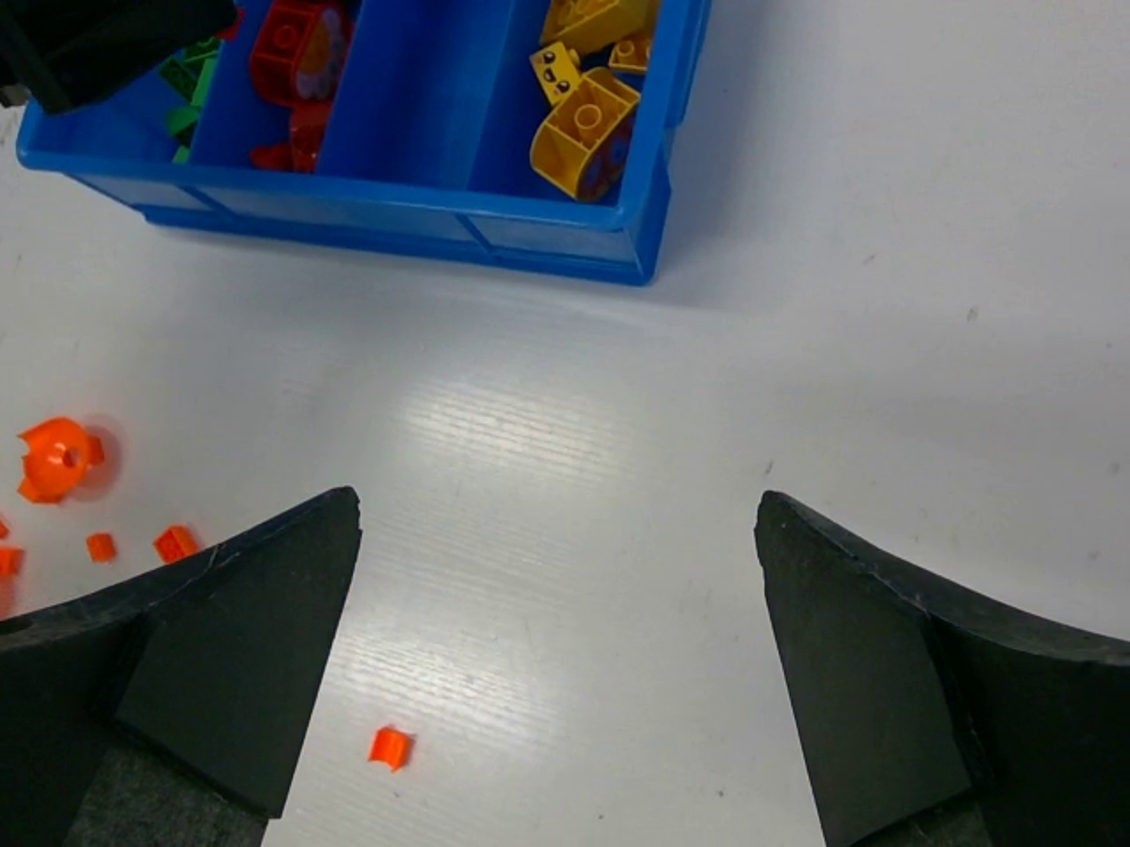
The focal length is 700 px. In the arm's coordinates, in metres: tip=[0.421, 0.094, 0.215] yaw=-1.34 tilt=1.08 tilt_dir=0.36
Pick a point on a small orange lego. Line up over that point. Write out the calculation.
Small orange lego: at (391, 749)
Going straight down, the gripper lands at: (669, 531)
Error right in the image ≈ -0.143 m
Error up in the image ≈ -0.111 m
Image right, in the arm's axes = (cos(yaw), sin(yaw)) = (cos(-1.34), sin(-1.34)) = (0.229, -0.973)
Image up, in the arm's axes = (-sin(yaw), cos(yaw)) = (0.973, 0.229)
Move = error right × image right + error up × image up = -0.143 × (0.229, -0.973) + (-0.111) × (0.973, 0.229) = (-0.141, 0.114) m
New position = tip + move = (0.421, 0.094) + (-0.141, 0.114) = (0.280, 0.208) m
Distance to move = √((-0.141)² + 0.114²) = 0.181 m
Lined up already (within 0.02 m)? 0.181 ≥ 0.02, so no
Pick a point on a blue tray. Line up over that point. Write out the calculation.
Blue tray: at (378, 186)
Going straight down, the gripper lands at: (669, 531)
Error right in the image ≈ -0.117 m
Error up in the image ≈ 0.152 m
Image right, in the arm's axes = (cos(yaw), sin(yaw)) = (cos(-1.34), sin(-1.34)) = (0.229, -0.973)
Image up, in the arm's axes = (-sin(yaw), cos(yaw)) = (0.973, 0.229)
Move = error right × image right + error up × image up = -0.117 × (0.229, -0.973) + 0.152 × (0.973, 0.229) = (0.121, 0.149) m
New position = tip + move = (0.421, 0.094) + (0.121, 0.149) = (0.542, 0.243) m
Distance to move = √(0.121² + 0.149²) = 0.192 m
Lined up already (within 0.02 m)? 0.192 ≥ 0.02, so no
